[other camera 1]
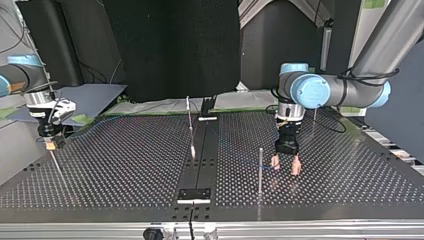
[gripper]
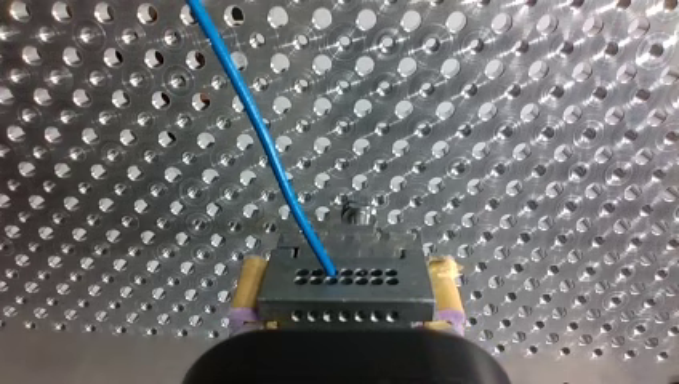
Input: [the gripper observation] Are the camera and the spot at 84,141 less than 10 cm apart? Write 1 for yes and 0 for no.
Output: 0
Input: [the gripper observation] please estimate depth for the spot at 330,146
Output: ~25.5 cm.
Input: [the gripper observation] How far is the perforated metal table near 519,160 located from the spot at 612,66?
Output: ~6.0 cm.
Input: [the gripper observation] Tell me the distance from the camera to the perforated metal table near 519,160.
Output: ~25.4 cm.
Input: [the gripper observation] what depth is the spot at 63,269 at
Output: ~30.1 cm.
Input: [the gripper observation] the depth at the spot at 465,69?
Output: ~23.4 cm.
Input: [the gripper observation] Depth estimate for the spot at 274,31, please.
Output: ~22.8 cm.
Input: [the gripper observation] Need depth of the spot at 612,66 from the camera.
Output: ~22.9 cm.
